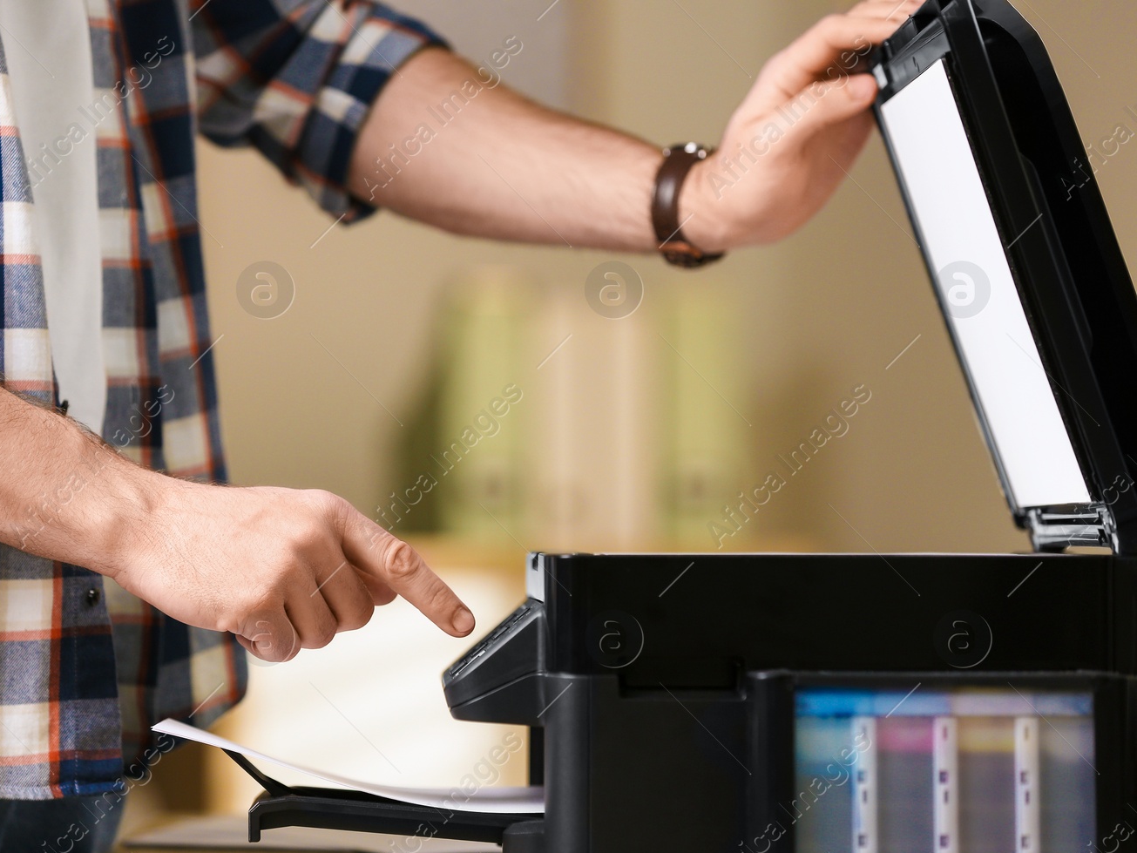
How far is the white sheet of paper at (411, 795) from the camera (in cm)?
180.7
